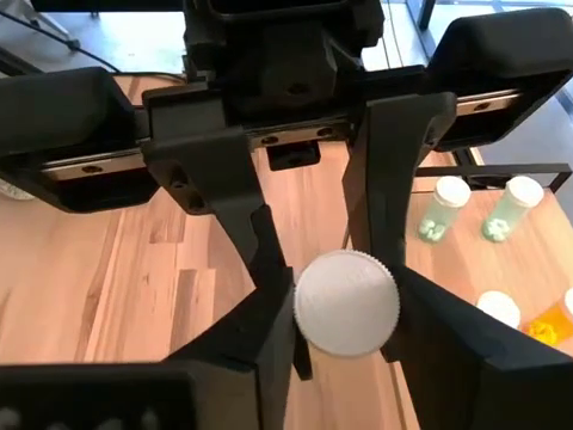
**Question:** please estimate depth for the surface at (480,120)
Round it. Write numbers in words.
**Answer:** fifteen centimetres

**Question:** I'd like to know which is nearer the camera: the surface at (515,97) or the surface at (279,410).
**Answer:** the surface at (279,410)

**Question:** farther from camera: the surface at (134,28) than the surface at (570,302)? Reply YES or NO.
**Answer:** YES

**Question:** How far back from the lens is the surface at (361,128)? Round it. Write numbers in words.
**Answer:** thirteen centimetres

**Question:** Range to the surface at (235,201)? Round it. Write numbers in words.
**Answer:** thirteen centimetres

**Question:** Distance between the surface at (235,201) and the surface at (279,410) please
Round it. Write numbers in words.
**Answer:** seven centimetres

